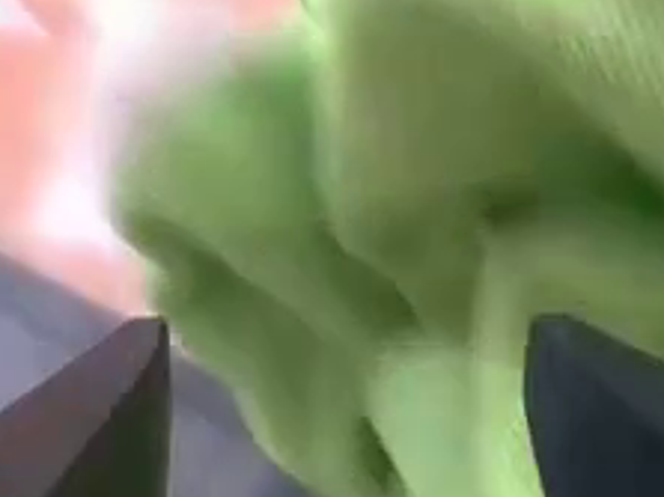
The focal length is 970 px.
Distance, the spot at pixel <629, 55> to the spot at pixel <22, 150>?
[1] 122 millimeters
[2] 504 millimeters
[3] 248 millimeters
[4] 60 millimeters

[3]

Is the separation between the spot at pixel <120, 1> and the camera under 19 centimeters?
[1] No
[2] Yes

[1]

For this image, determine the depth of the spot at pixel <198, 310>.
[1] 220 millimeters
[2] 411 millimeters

[1]

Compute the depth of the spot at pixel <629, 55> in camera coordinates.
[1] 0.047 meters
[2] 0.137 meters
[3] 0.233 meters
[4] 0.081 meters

[2]

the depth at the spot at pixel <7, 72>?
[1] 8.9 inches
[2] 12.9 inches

[2]

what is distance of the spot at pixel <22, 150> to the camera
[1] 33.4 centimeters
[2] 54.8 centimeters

[1]

